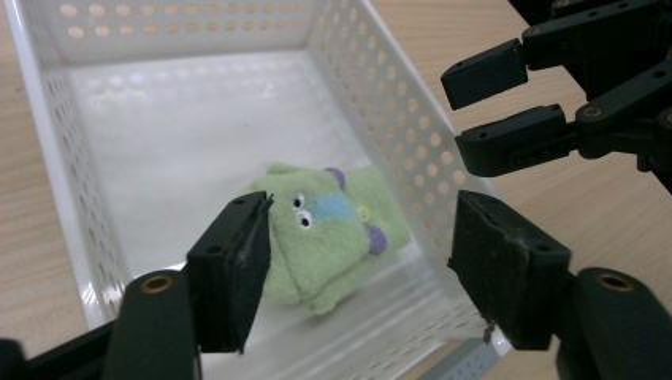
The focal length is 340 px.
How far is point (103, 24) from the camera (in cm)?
22.4
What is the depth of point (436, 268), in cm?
25.5
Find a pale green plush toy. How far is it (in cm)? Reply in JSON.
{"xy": [336, 222], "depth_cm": 19.7}
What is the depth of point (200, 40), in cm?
26.5
